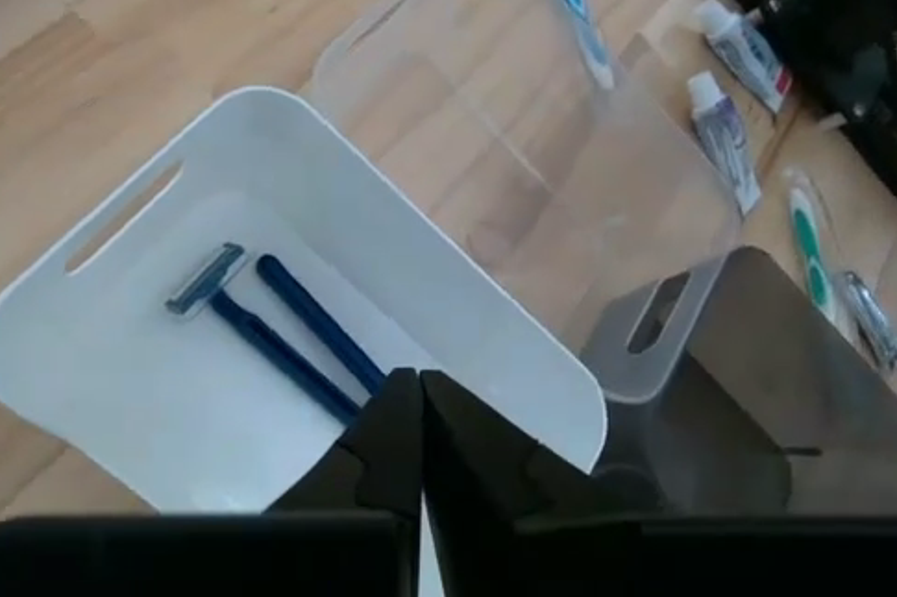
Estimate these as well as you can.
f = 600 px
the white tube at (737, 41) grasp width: 3.3 cm
